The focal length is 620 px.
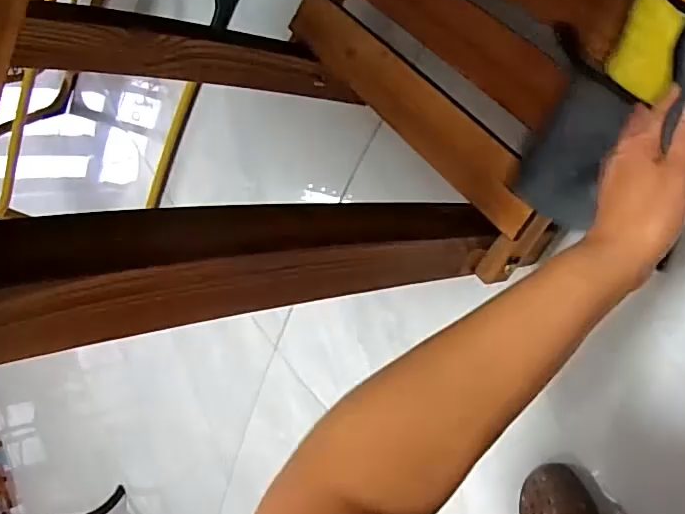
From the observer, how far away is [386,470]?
296 mm

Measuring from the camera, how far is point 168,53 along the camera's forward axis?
1.894 feet

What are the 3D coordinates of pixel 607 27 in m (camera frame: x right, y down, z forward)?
(0.196, -0.189, 0.434)

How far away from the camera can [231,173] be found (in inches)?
40.58

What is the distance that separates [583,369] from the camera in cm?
60.6

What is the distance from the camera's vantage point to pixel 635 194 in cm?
33.3

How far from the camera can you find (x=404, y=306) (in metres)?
0.806

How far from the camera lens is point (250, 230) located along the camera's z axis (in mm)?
954

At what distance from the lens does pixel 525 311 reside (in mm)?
329

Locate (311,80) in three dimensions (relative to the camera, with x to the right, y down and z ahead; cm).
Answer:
(-4.6, -20.2, 70.3)

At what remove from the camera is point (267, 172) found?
37.71 inches

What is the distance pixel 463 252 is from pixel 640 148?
0.188 m

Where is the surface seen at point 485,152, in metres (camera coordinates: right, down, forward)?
(0.119, -0.089, 0.508)
